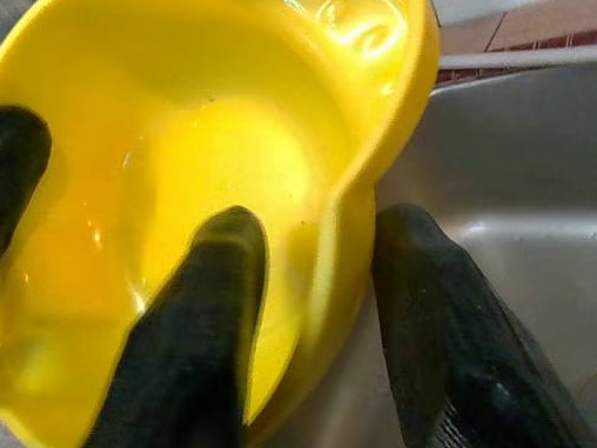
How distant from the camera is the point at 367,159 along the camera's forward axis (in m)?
0.07

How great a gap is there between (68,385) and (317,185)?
0.09m

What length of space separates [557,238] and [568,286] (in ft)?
0.13

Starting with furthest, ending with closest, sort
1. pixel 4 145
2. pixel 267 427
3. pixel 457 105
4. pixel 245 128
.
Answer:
pixel 457 105
pixel 245 128
pixel 4 145
pixel 267 427

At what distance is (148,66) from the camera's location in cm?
12.3

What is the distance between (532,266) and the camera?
0.38 m

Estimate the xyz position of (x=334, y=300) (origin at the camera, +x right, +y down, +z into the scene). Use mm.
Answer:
(6, 12, 76)

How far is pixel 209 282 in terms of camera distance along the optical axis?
0.234 feet

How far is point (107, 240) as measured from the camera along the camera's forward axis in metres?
0.15

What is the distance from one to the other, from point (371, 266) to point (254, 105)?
61 mm

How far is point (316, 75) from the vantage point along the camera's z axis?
0.319 ft

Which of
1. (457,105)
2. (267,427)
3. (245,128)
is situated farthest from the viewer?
(457,105)

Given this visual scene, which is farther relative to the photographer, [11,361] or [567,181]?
[567,181]

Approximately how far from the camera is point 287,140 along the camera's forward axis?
0.413ft

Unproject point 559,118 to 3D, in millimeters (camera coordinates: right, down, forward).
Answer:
(173, -70, 317)

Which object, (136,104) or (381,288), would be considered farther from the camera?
(136,104)

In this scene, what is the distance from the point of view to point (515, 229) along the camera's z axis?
0.39 meters

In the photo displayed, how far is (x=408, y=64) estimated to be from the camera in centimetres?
6.6

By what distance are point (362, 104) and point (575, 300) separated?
32.6 cm

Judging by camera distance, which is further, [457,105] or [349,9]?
[457,105]

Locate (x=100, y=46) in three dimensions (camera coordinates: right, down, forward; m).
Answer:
(-0.049, -0.044, 0.112)

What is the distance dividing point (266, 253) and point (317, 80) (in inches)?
1.48
